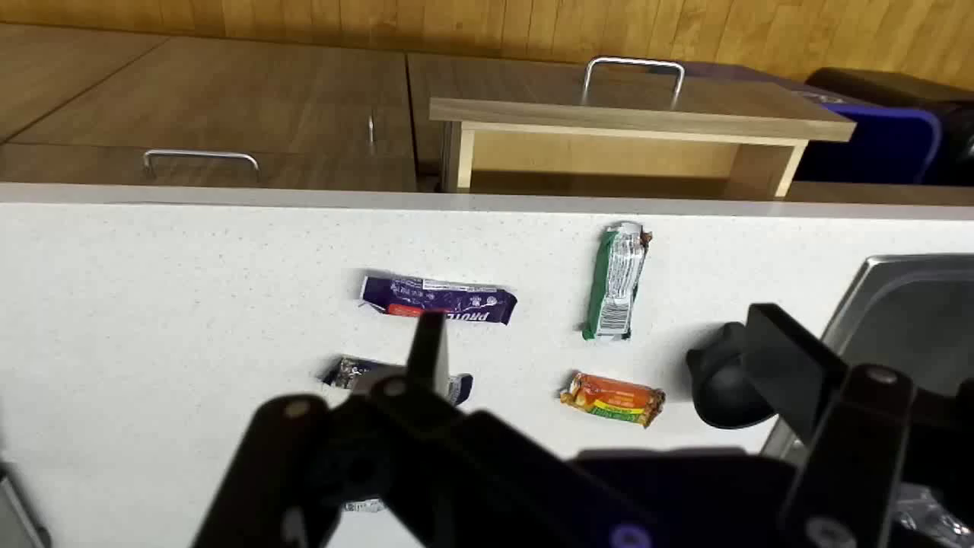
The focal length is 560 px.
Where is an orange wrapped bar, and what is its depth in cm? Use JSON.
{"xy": [612, 399], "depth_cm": 63.1}
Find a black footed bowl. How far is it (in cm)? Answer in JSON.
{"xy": [726, 391], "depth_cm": 60.4}
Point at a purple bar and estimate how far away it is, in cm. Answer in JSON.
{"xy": [437, 294], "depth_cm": 52.0}
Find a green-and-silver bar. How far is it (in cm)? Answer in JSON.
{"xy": [618, 281], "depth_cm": 53.5}
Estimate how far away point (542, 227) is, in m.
0.52
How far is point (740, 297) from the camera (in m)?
0.60
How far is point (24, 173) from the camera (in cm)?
53.0
